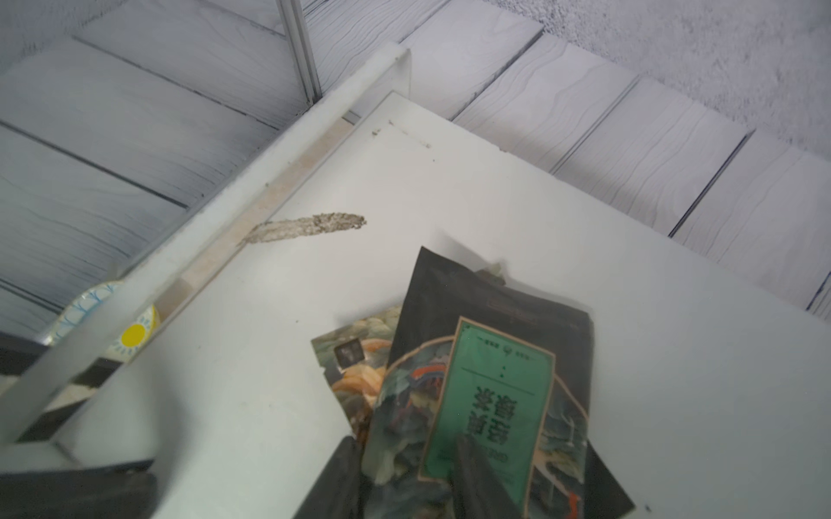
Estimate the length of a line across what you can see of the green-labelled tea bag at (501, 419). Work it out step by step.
True size ≈ 3.4 cm
Opposite edges: (439, 403), (544, 431)
Size in the image = √((544 - 439)² + (431 - 403)²) = 109 px
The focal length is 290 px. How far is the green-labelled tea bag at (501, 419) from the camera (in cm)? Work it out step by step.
Distance from the camera = focal length · true size / size in the image = 290 · 3.4 / 109 = 9.0 cm
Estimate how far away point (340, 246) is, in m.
0.127
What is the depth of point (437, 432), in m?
0.090
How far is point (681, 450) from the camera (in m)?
0.103
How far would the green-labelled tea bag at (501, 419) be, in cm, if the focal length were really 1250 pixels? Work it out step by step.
Distance from the camera = focal length · true size / size in the image = 1250 · 3.4 / 109 = 39.0 cm
